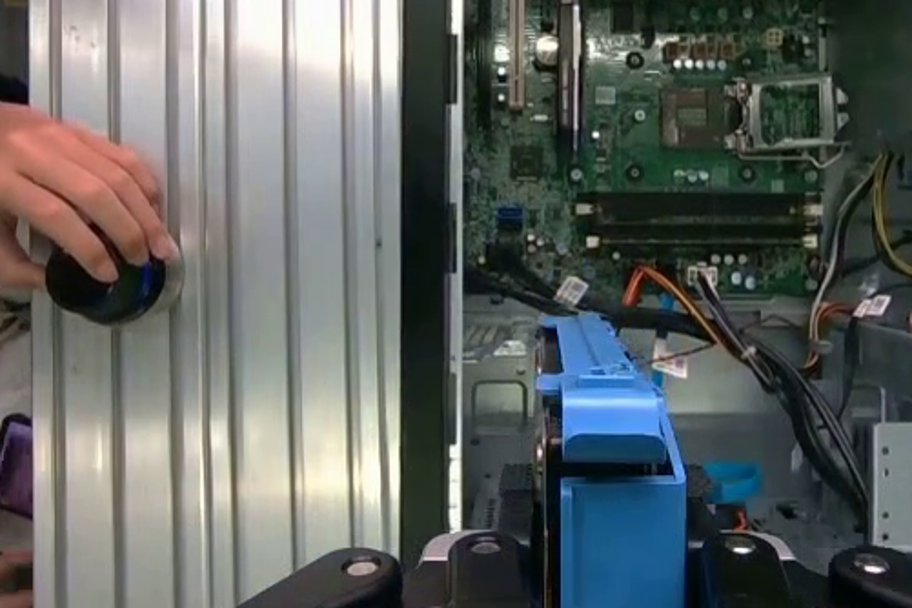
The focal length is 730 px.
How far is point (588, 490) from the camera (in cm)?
12.1
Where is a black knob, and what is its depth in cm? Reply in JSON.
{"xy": [142, 290], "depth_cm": 45.4}
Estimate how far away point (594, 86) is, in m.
0.476
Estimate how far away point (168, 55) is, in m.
0.491
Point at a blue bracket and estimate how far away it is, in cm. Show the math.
Position in the image: (623, 517)
Opposite edges: (561, 483), (685, 472)
Apparent size = √((685 − 561)² + (483 − 472)²) = 124 px
Actual size ≈ 2.1 cm
Distance = focal length × actual size / apparent size = 730 × 2.1 / 124 = 12.4 cm
